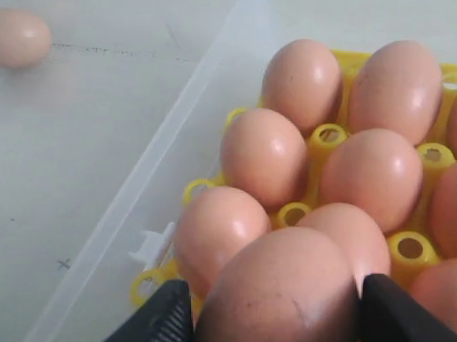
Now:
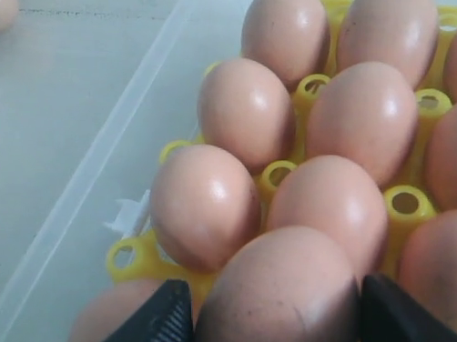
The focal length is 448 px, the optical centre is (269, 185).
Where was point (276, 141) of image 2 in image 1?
[291, 183]
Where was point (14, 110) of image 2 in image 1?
[41, 140]
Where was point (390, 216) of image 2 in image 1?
[395, 260]
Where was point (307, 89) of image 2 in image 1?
[320, 136]
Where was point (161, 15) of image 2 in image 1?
[183, 55]
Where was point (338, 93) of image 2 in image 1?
[351, 145]
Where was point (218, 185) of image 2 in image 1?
[240, 225]
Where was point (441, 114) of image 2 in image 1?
[444, 166]
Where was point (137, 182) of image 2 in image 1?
[156, 214]
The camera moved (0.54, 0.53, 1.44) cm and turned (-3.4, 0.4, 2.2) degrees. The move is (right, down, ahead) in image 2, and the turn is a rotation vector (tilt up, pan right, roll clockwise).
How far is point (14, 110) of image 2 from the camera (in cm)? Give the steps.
In image 1: (41, 140)
Lens distortion: small
Corrected for the turn = (41, 140) rotated by (3.4, -0.4, -2.2) degrees = (33, 122)
Shift in x = 33 − 14 = 19 px
Pixels from centre = 33 − 269 = -236 px
Depth = (focal length × move right − pixels from centre × move ahead) / shift = (448 × 0.54 − (-236) × 1.44) / 19 = (241.92 − (-339.84)) / 19 = 581.76 / 19 = 30.6 cm
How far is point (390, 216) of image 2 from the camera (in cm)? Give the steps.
In image 1: (395, 260)
Lens distortion: small
Corrected for the turn = (395, 260) rotated by (3.4, -0.4, -2.2) degrees = (393, 228)
Shift in y = 228 − 216 = 12 px
Pixels from centre = 228 − 185 = 43 px
Depth = (focal length × move down − pixels from centre × move ahead) / shift = (448 × 0.53 − 43 × 1.44) / 12 = (237.44 − 61.92) / 12 = 175.52 / 12 = 14.6 cm
